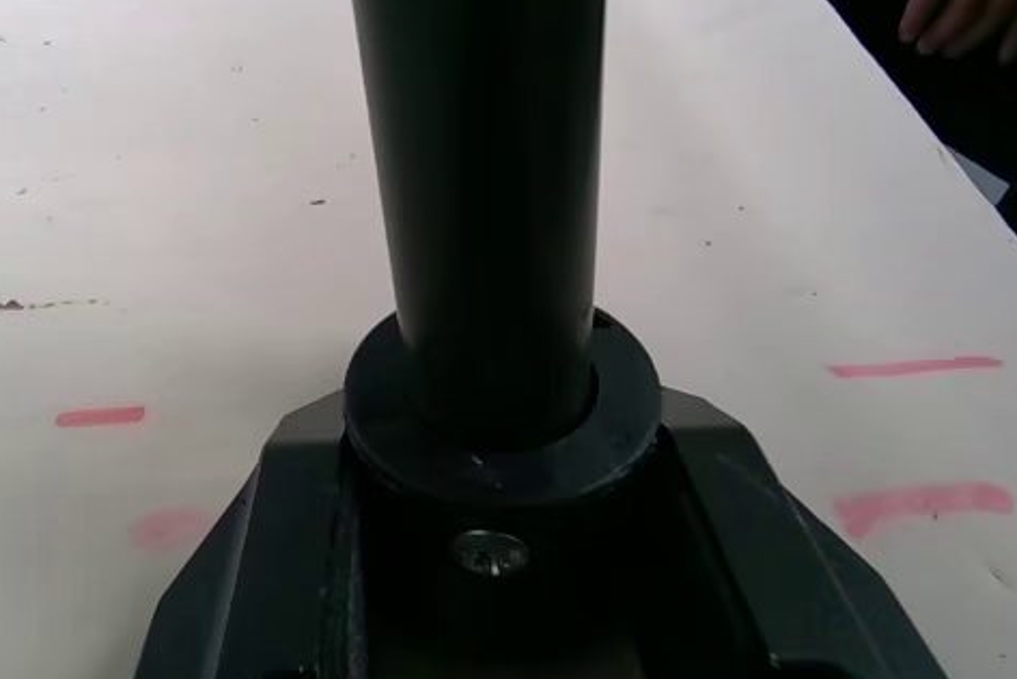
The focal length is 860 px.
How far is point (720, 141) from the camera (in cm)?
15.0
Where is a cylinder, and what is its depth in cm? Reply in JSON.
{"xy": [472, 18], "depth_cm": 5.5}
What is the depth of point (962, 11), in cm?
48.2
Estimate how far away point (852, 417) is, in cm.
10.8
